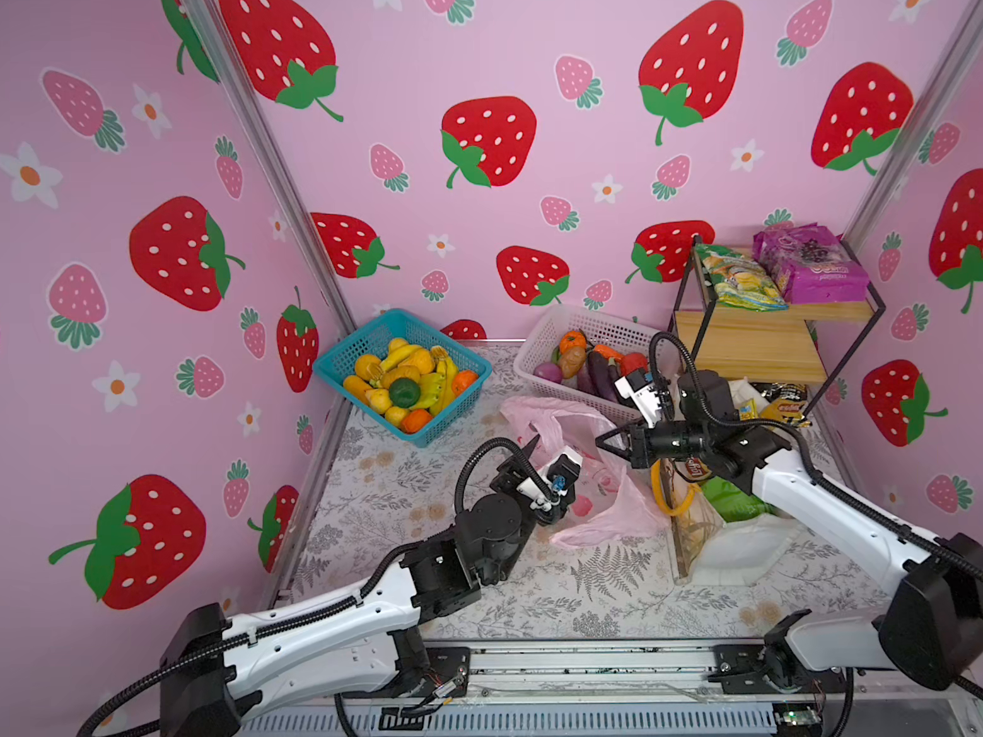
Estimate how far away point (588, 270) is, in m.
1.116
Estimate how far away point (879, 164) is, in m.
0.922
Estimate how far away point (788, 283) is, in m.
0.797
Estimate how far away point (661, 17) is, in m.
0.746
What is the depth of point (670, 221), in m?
1.017
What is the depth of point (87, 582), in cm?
55.0
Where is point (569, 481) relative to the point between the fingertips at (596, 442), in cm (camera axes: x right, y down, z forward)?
-5.3, 2.4, -20.6
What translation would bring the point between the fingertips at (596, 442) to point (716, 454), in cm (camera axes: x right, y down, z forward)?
14.3, -0.3, -16.0
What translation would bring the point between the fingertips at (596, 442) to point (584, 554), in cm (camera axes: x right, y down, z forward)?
-1.2, 23.0, 11.8
